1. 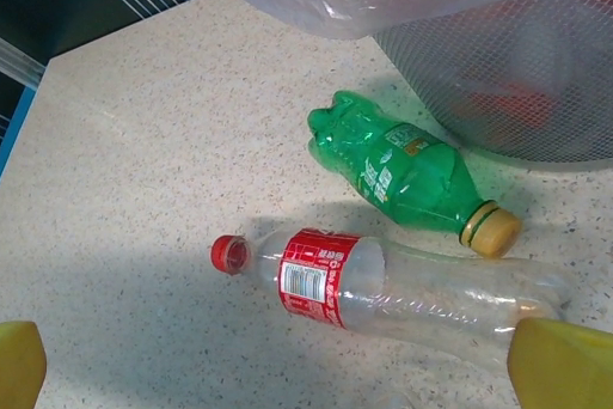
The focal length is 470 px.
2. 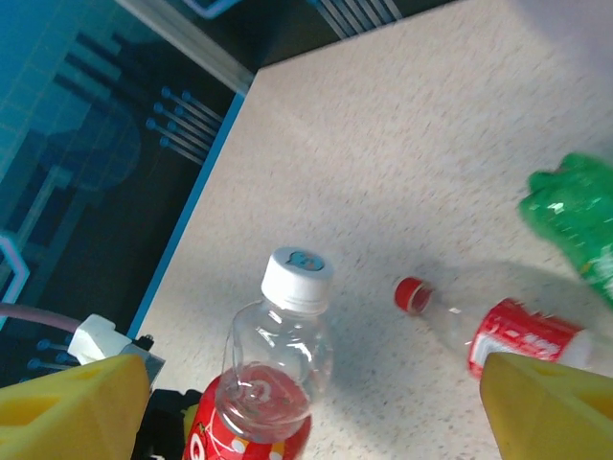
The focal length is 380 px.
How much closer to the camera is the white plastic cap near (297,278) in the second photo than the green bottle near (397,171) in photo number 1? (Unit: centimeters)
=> 12.2 cm
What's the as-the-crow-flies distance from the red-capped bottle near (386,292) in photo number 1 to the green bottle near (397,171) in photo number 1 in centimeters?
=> about 7.3 cm
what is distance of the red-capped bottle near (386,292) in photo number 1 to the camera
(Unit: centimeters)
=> about 27.0 cm
